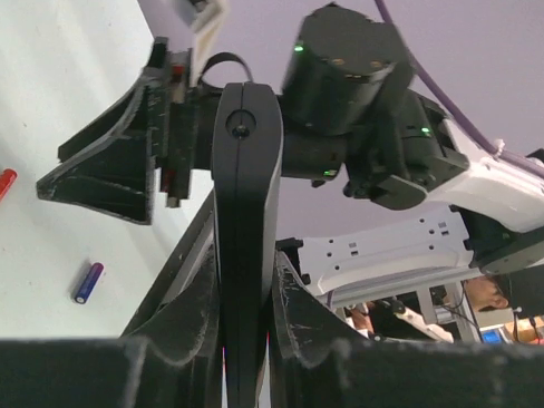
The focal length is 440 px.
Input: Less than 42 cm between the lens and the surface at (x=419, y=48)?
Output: No
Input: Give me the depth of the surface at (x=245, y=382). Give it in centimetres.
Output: The depth is 11.5 cm.
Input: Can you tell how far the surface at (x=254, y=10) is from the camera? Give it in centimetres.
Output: About 72.0 cm.
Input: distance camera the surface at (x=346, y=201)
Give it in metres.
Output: Roughly 0.853 m from the viewpoint.
